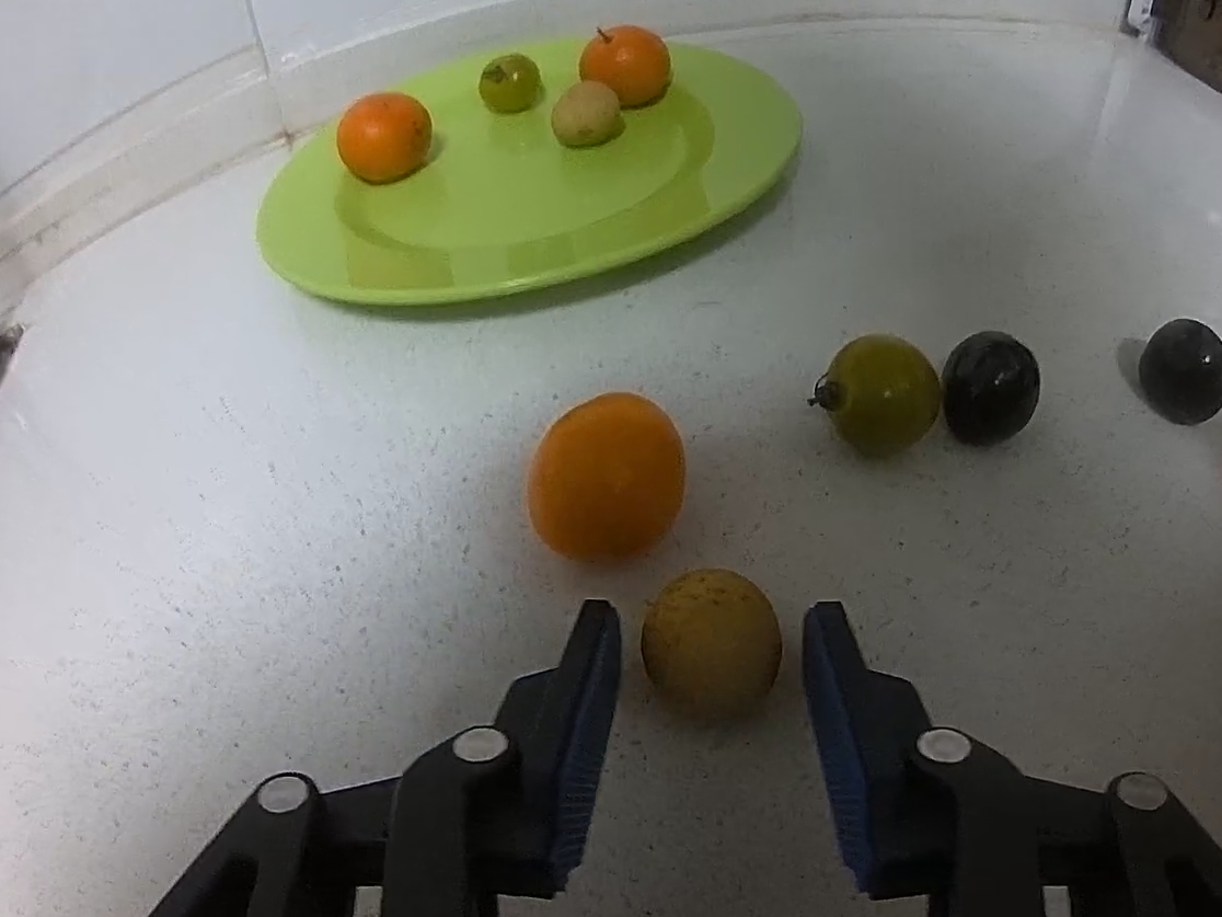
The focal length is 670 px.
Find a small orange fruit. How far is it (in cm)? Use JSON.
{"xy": [611, 463], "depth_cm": 12.6}
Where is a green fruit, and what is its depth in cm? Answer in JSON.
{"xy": [879, 390], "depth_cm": 14.5}
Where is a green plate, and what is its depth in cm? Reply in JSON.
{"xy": [502, 211], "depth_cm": 22.2}
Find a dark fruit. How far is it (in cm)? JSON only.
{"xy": [1184, 365], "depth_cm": 15.5}
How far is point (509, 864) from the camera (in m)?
0.063
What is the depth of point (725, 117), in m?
0.248
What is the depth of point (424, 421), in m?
0.168
